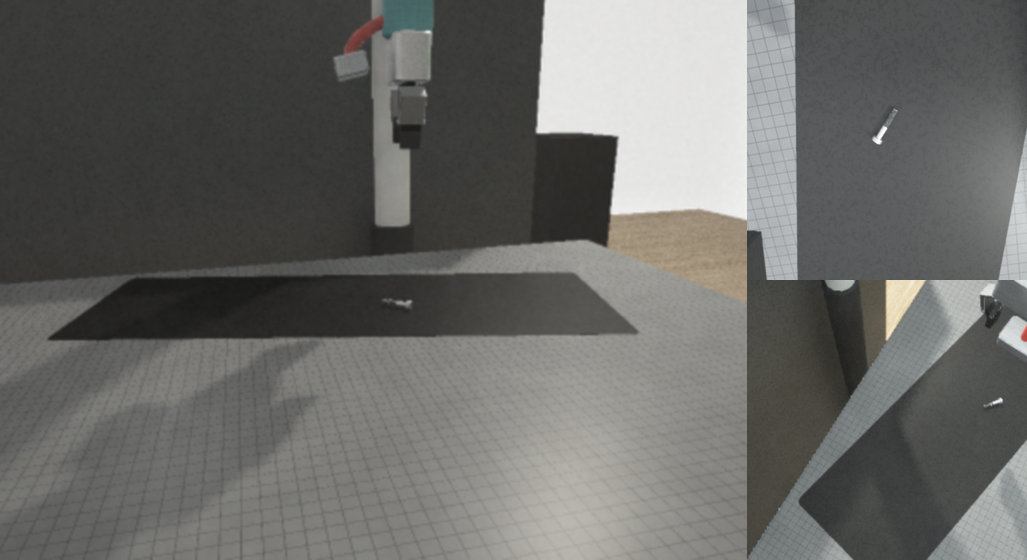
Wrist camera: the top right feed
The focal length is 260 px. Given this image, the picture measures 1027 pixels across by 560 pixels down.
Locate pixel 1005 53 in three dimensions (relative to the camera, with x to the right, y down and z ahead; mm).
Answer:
(121, -88, 269)

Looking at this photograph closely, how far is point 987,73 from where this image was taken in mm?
274

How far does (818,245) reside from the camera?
0.33 metres

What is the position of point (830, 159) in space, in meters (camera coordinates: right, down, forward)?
(-0.064, 0.022, 0.302)

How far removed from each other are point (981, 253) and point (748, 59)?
0.35 meters

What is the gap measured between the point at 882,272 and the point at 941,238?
8.7cm

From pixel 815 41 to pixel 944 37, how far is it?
0.433 feet

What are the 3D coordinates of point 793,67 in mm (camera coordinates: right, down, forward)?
(-99, -77, 282)

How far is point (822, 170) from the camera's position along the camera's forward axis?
12.03 inches

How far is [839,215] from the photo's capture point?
0.32 meters

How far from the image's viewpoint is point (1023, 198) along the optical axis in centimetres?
30.3

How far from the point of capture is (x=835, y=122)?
293 mm

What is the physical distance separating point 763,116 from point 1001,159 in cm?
26.9

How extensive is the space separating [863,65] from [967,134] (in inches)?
5.31

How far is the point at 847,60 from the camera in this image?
10.93 inches

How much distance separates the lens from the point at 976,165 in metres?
0.30

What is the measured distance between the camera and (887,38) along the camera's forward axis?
0.27 meters

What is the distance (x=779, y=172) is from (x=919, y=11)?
0.770ft
